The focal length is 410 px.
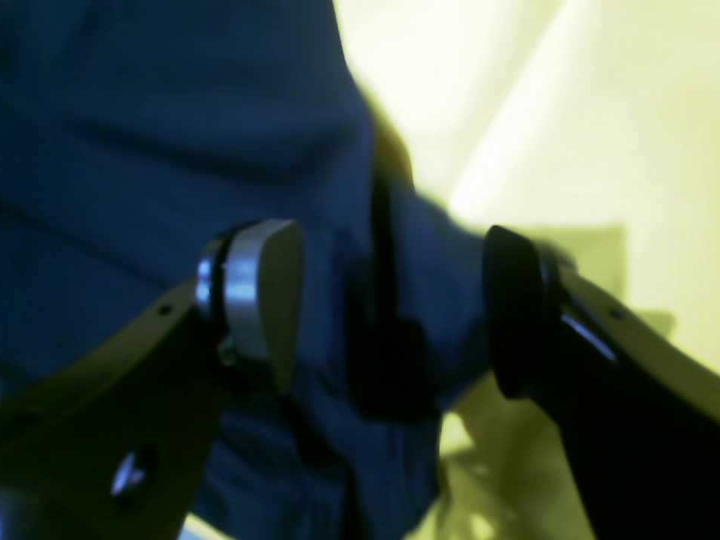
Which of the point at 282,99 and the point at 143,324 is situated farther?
the point at 282,99

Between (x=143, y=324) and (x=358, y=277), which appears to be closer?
(x=143, y=324)

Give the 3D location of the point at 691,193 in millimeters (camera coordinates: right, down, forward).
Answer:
(138, -32, 162)

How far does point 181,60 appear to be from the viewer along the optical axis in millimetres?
183

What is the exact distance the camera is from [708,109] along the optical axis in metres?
0.152

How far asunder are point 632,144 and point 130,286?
0.743 ft

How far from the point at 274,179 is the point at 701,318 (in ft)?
0.640

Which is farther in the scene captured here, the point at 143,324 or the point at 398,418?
the point at 398,418

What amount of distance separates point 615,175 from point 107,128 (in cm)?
21.2

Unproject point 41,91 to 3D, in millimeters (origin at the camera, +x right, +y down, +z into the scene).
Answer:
(-141, -79, 191)

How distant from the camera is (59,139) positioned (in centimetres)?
18.5

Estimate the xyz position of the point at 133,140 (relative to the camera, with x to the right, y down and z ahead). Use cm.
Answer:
(-9.3, -5.3, 17.6)

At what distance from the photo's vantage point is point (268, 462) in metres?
0.219

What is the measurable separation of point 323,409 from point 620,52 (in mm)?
187

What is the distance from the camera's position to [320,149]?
157mm

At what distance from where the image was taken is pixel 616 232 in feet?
0.557

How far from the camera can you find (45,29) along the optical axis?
0.643ft

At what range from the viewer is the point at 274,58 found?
17.4cm

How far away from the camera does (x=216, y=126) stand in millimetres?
166

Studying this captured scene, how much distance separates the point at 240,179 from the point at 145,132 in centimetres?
4.4

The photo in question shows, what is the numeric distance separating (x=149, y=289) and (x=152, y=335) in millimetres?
134
